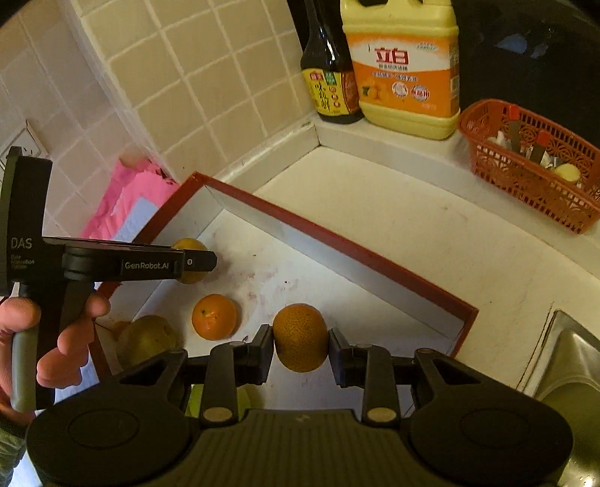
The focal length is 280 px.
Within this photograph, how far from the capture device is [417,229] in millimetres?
308

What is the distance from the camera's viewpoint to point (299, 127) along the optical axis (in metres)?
0.432

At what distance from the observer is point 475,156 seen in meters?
0.255

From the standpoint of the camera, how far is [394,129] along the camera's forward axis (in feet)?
1.173

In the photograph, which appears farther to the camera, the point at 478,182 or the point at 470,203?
the point at 470,203

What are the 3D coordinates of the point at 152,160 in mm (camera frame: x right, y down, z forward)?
(-265, -176, 413)

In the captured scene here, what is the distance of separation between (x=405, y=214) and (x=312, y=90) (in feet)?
0.803

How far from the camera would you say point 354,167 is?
40.6 centimetres

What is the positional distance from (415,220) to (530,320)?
180mm

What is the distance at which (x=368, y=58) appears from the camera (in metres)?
0.284

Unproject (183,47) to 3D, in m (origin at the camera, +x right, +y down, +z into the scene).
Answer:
(-0.149, -0.263, 0.245)

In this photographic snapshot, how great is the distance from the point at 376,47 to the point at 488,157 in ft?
0.620

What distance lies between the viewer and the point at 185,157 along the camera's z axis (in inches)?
13.24

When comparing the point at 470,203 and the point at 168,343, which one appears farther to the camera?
the point at 470,203

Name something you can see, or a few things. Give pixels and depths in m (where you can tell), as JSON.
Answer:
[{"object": "pear", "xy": [189, 245]}, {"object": "yellow detergent jug", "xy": [405, 71], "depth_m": 0.266}, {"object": "red plastic basket", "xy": [532, 165], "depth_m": 0.192}, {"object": "yellow-brown fruit", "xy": [146, 339], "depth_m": 0.222}, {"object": "steel sink", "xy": [570, 374]}, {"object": "orange", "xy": [300, 337], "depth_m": 0.123}]

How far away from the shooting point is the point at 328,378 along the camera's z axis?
19.8 centimetres

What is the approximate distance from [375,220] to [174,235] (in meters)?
0.243

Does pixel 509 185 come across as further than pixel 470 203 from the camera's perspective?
No
